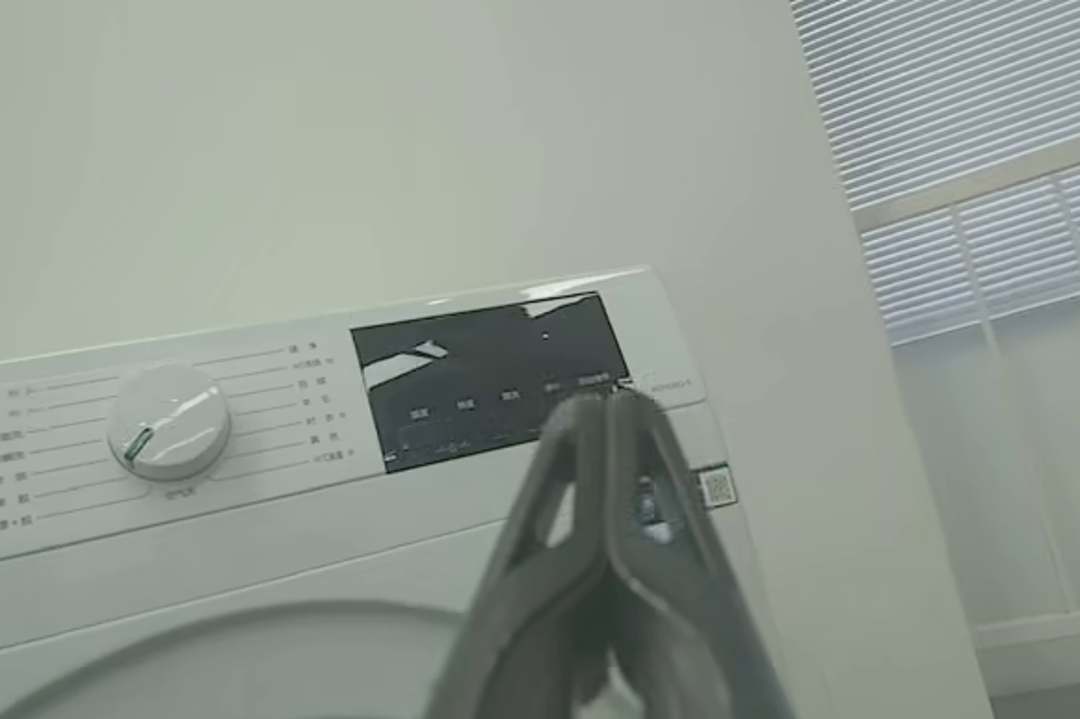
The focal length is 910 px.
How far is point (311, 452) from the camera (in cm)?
47.3
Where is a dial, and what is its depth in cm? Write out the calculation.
Location: (170, 420)
Endpoints: (170, 365), (170, 482)
Size in pixels = 482 - 365 = 117 px
Physical size: about 5.9 cm
Distance = focal length * physical size / size in pixels = 910 * 5.9 / 117 = 45.9 cm
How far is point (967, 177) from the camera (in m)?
1.91
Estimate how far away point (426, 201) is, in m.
0.98
